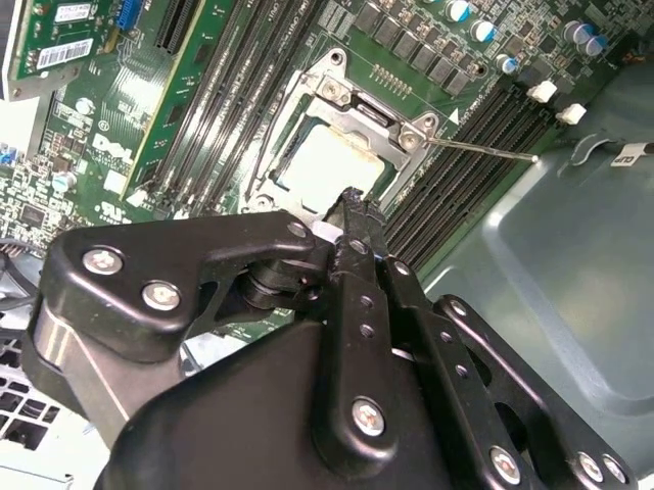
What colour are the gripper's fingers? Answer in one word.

Black

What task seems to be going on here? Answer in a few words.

Working on a computer's processor socket

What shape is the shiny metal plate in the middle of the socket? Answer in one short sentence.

It is roughly square.

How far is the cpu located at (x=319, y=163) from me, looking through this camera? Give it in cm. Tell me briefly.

About 21 cm.

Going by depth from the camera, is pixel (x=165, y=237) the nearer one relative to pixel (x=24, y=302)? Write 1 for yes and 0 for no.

1

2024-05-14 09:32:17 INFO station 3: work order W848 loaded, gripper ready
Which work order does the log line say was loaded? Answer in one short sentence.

The log line says work order W848 was loaded.

